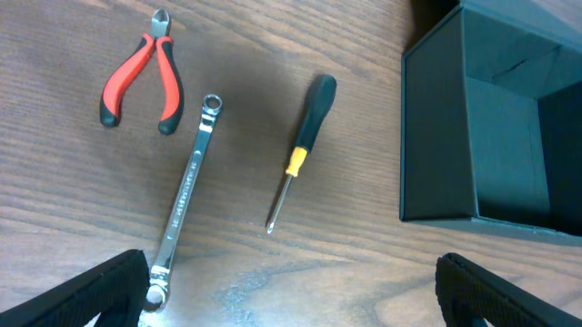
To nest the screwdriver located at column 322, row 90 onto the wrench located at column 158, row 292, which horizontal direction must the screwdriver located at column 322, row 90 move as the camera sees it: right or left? left
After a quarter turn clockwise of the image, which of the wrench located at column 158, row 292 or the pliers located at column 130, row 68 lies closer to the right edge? the pliers
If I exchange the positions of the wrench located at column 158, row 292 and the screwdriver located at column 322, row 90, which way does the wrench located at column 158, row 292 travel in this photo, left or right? right
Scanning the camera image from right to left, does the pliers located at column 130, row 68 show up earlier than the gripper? no
